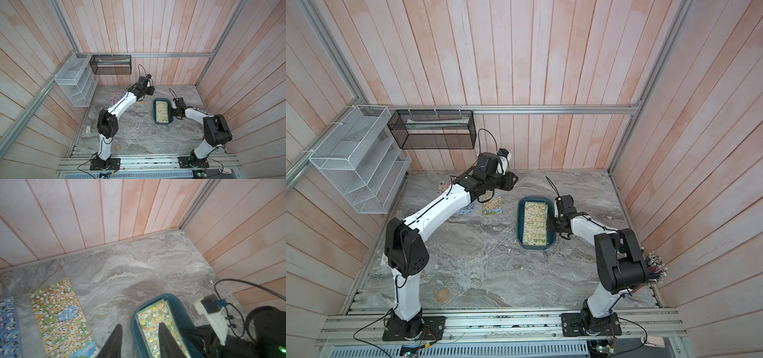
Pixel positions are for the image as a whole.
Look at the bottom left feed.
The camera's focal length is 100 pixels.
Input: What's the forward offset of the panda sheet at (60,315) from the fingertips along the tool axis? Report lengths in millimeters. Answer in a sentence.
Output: In the pointing direction, the distance still to close between the jaws and the panda sheet at (60,315) is 125 mm.
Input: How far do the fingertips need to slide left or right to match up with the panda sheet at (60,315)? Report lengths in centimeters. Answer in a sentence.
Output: The left/right gap between the gripper fingers and the panda sheet at (60,315) measures 21.3 cm left.
